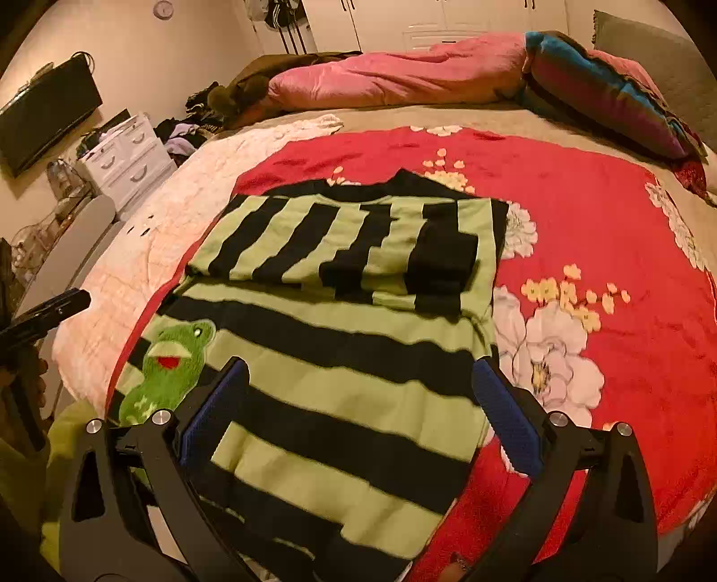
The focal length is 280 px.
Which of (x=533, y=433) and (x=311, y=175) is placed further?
(x=311, y=175)

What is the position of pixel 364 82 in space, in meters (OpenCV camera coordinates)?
(0.020, -0.615, 0.673)

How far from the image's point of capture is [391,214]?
1.116 feet

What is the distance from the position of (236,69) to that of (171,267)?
10.105 feet

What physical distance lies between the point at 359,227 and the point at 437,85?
0.603 metres

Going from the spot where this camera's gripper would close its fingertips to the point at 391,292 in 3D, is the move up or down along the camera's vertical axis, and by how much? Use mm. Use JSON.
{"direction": "up", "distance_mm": 30}

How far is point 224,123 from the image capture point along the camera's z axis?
0.978 meters

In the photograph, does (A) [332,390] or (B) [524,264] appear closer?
(A) [332,390]

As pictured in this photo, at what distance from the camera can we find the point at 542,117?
53.7 centimetres

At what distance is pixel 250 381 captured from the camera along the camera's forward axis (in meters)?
0.236

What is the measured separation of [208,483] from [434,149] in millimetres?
557

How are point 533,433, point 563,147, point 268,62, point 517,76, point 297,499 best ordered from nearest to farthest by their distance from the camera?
point 533,433, point 297,499, point 563,147, point 517,76, point 268,62

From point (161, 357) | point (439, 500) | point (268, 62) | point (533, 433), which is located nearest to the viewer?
point (533, 433)

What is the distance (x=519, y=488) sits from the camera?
0.128 metres

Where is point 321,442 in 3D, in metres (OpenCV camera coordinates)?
(-0.028, 0.120, 0.185)

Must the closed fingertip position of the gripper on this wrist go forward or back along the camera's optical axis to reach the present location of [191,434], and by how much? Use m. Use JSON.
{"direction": "back", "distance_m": 0.068}

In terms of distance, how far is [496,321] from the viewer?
0.226 meters

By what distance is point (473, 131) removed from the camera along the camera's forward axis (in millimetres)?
441

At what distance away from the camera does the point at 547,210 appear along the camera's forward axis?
29.9 centimetres

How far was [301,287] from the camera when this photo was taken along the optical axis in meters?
0.298

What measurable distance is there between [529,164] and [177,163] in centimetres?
192.6

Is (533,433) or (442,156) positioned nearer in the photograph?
(533,433)

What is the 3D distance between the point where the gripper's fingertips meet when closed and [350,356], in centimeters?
10.8

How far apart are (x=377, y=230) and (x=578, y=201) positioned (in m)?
0.307

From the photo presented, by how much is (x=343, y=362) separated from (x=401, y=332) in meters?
0.057

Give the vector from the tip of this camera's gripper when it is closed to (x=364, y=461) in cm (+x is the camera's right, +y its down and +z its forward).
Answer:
(0.4, 9.2, 4.3)

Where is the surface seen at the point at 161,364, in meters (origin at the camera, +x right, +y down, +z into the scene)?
(-0.231, 0.093, 0.255)
